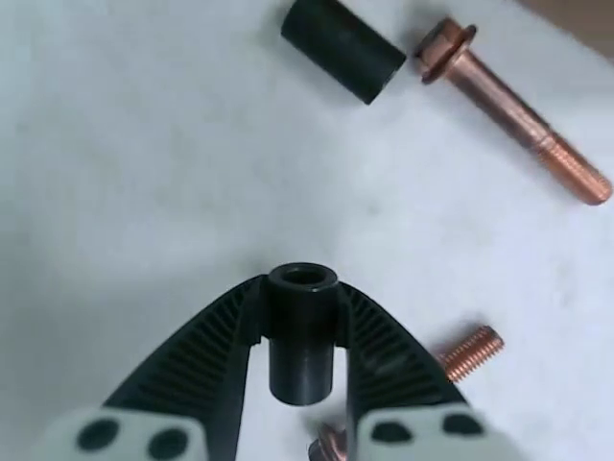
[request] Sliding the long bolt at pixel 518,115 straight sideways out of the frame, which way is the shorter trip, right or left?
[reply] right
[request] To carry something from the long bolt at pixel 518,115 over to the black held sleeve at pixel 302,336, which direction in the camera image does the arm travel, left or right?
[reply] left
